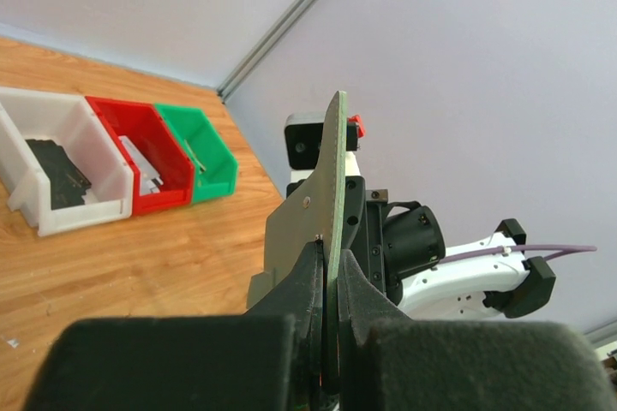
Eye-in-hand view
(1) What is the length of the white bin at its widest or tallest, whichever is longer?
1. 1.057m 2. 0.191m 3. 0.338m 4. 0.598m
Solution: 2.
(2) Can you tell how far the white bin is from the camera?
1. 0.928m 2. 0.245m 3. 0.477m
Solution: 3.
